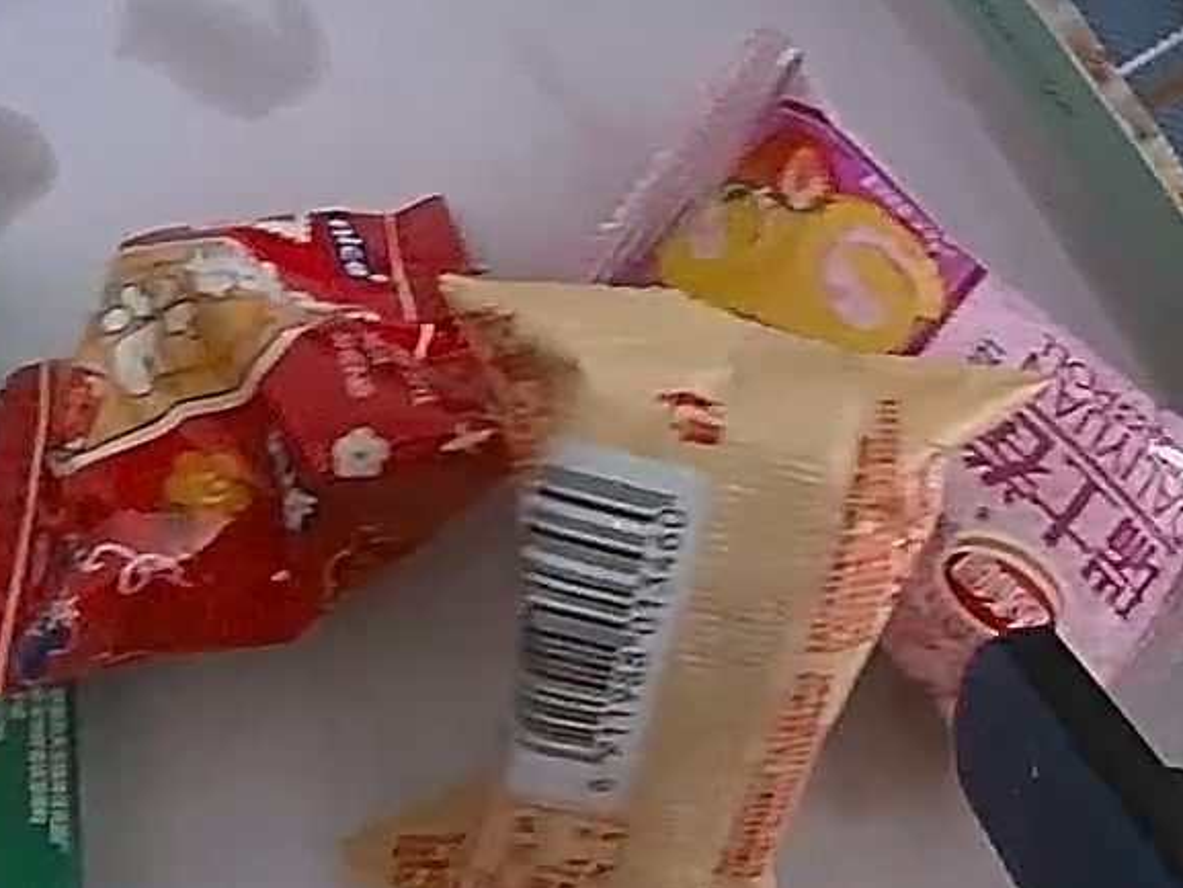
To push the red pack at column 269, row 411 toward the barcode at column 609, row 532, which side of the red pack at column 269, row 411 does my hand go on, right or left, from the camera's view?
Left

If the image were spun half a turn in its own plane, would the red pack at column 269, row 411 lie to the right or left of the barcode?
Right

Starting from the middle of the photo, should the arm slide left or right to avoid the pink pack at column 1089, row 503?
Left

